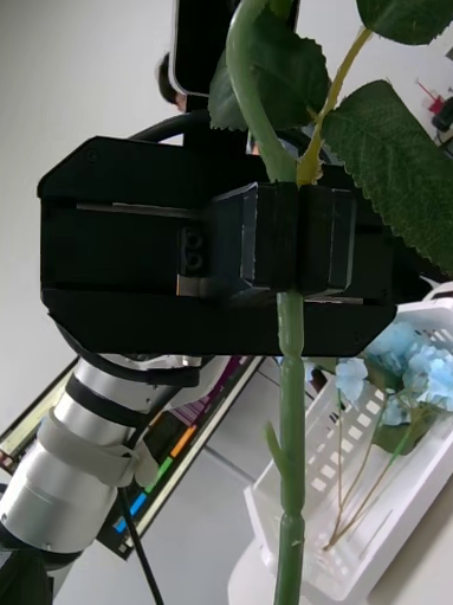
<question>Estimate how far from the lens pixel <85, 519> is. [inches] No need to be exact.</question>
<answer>13 inches.</answer>
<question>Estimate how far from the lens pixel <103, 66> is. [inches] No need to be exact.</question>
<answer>93 inches.</answer>
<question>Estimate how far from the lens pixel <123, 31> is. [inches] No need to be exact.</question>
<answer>94 inches.</answer>
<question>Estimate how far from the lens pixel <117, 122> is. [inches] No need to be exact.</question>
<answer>92 inches.</answer>
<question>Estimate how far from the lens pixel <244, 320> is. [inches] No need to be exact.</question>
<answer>6 inches.</answer>
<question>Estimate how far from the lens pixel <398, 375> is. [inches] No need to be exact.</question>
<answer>24 inches.</answer>
